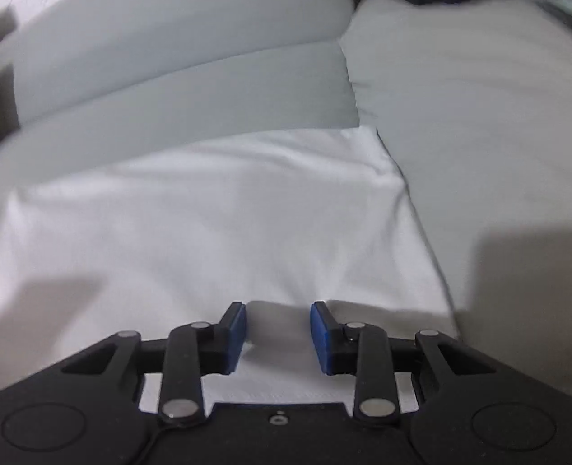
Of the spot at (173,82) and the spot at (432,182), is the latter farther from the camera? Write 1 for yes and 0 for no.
0
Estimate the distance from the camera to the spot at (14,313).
roughly 193 millimeters
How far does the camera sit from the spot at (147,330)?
roughly 165 millimeters
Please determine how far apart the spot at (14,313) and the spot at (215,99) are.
roughly 316 millimeters
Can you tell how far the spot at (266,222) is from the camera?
roughly 210 millimeters
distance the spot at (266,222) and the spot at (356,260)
roughly 63 millimeters
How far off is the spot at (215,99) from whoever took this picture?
roughly 378 millimeters
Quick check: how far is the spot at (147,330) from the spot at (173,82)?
roughly 424 millimeters
